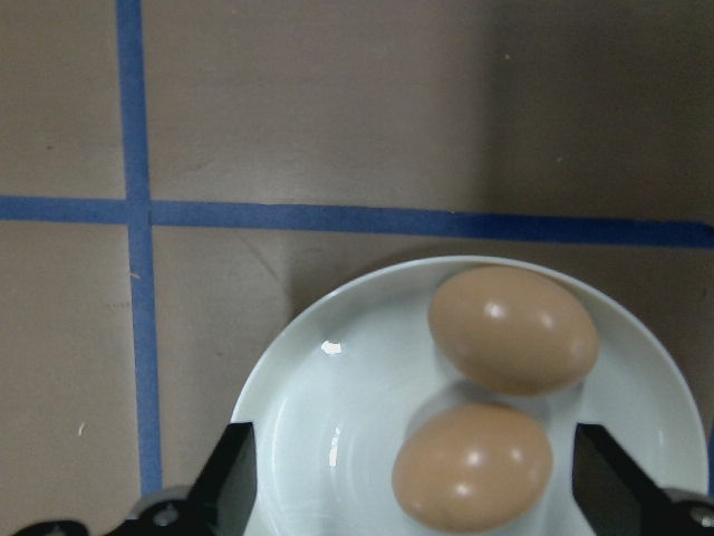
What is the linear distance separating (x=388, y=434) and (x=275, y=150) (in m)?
0.122

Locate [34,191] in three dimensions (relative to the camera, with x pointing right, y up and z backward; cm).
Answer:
(-13.1, 3.1, -20.6)

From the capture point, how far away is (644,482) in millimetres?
109

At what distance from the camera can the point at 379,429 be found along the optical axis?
8.27 inches

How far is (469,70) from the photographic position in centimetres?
18.5

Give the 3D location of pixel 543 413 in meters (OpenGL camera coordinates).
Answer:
(0.072, -0.057, -0.204)

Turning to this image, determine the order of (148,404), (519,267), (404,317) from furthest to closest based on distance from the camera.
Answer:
1. (148,404)
2. (404,317)
3. (519,267)

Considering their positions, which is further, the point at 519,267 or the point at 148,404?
the point at 148,404

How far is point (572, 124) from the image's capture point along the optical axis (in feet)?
0.612

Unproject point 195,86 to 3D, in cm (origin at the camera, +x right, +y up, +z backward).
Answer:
(-6.2, 6.8, -19.3)

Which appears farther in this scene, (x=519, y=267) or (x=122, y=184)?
(x=122, y=184)

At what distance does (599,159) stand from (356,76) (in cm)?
9.4

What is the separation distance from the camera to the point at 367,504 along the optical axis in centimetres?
21.7

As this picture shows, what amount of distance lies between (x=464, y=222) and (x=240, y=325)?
0.099 metres

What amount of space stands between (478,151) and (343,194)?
53mm

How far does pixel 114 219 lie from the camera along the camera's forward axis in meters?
0.206

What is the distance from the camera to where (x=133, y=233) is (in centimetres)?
20.6

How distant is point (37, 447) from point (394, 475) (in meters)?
0.159

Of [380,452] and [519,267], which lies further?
[380,452]

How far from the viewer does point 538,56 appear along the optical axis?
183 mm

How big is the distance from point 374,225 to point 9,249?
150 millimetres

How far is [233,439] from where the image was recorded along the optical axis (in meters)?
0.131

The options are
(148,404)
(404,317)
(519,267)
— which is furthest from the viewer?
(148,404)
